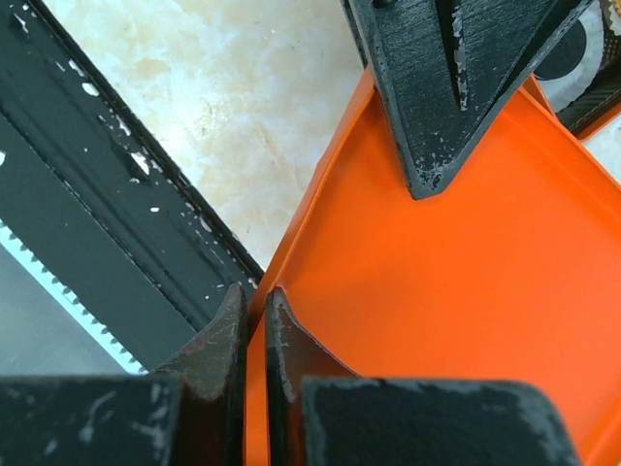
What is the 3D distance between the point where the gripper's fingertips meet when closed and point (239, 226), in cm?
18.3

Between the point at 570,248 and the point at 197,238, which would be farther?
the point at 197,238

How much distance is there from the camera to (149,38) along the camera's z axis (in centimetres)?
28.3

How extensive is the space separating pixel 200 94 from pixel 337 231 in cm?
18.8

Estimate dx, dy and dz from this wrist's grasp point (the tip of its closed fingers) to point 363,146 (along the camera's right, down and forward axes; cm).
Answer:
(3.8, -5.5, 1.7)

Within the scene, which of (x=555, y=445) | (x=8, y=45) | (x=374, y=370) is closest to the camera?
(x=555, y=445)

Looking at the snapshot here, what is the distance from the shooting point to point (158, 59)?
287 millimetres

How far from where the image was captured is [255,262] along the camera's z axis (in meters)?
0.333

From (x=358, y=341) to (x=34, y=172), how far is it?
257 mm

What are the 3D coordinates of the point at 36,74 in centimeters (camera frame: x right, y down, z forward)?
(-18.9, -11.0, 27.1)

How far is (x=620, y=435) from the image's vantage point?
23.5 centimetres

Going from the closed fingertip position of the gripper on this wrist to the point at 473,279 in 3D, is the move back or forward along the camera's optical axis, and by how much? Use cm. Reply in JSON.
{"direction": "forward", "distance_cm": 4.2}

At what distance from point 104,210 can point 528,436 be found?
0.318 m

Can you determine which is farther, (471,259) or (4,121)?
(4,121)

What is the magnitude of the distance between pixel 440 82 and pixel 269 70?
0.647 feet

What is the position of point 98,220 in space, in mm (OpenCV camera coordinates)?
(-159, -9, 299)

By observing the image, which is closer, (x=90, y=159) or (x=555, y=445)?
(x=555, y=445)

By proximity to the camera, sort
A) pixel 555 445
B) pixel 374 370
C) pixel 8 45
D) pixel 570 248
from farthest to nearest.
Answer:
pixel 8 45
pixel 570 248
pixel 374 370
pixel 555 445

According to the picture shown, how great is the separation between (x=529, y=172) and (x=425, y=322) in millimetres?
79

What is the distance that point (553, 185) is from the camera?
194 millimetres

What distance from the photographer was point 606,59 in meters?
0.335

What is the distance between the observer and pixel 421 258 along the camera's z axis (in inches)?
7.07

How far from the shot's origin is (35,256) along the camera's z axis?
0.964 ft

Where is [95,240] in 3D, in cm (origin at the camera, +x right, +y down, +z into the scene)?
(-16.1, 0.5, 30.0)

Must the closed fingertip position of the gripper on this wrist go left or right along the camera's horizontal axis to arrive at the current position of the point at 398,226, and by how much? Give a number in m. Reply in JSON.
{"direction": "right", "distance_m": 0.053}

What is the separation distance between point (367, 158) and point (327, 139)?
0.163 meters

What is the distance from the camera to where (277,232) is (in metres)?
0.331
